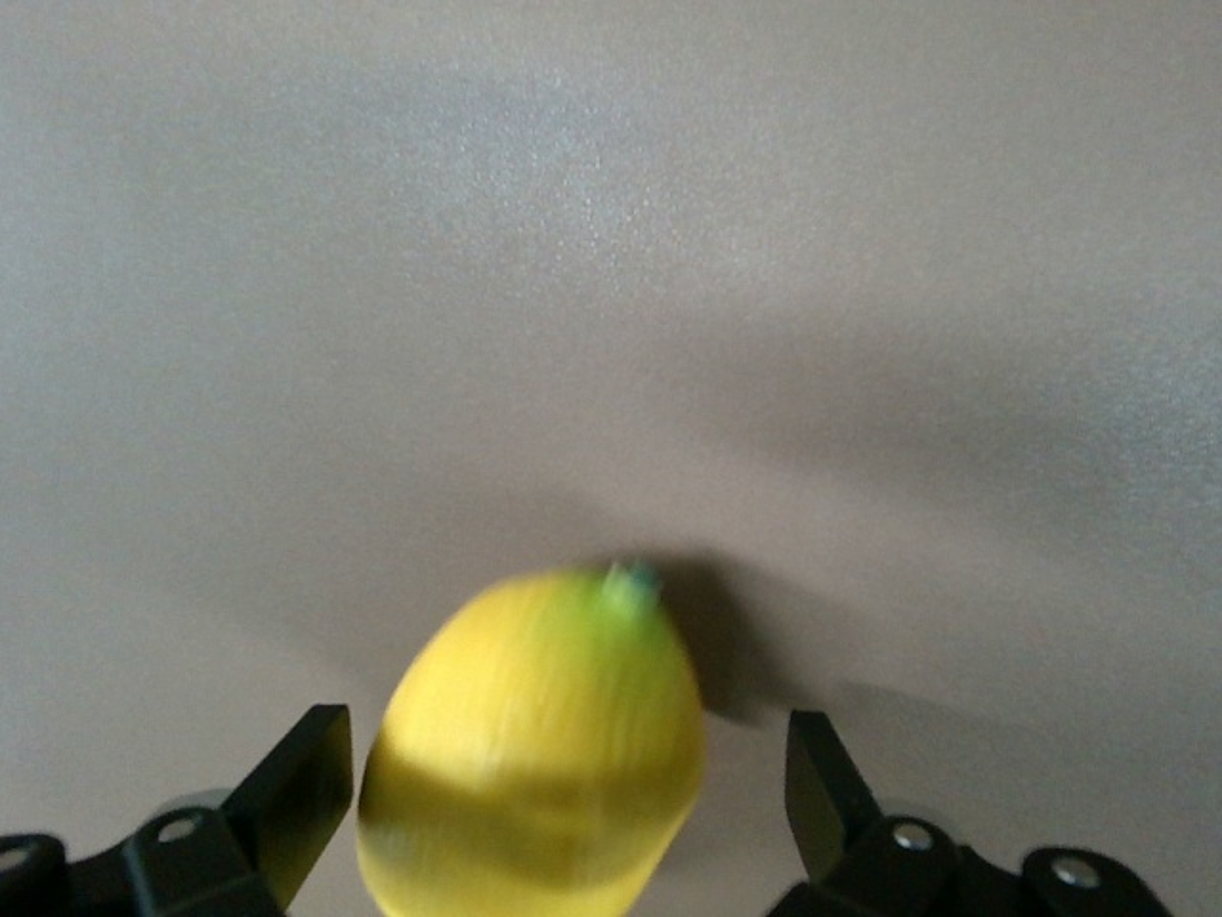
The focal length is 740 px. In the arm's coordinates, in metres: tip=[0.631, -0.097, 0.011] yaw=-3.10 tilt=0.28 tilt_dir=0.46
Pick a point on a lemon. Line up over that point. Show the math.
Lemon: pixel (537, 763)
Spot straight below the gripper: (570, 746)
Error right in the image ≈ 0.009 m, after correcting for the viewing angle (in raw pixels, the point is left of the landing spot)
Error up in the image ≈ 0.025 m, after correcting for the viewing angle (in raw pixels, the point is below the landing spot)
Image right, in the arm's axes = (cos(yaw), sin(yaw)) = (cos(-3.10), sin(-3.10)) = (-0.999, -0.042)
Image up, in the arm's axes = (-sin(yaw), cos(yaw)) = (0.042, -0.999)
Move = error right * image right + error up * image up = 0.009 * (-0.999, -0.042) + 0.025 * (0.042, -0.999) = (-0.008, -0.025) m
New position = tip + move = (0.631, -0.097) + (-0.008, -0.025) = (0.623, -0.122) m
Distance to move = sqrt((-0.008)^2 + (-0.025)^2) = 0.026 m
Already lined up (within 0.02 m)? 0.026 >= 0.02, so no
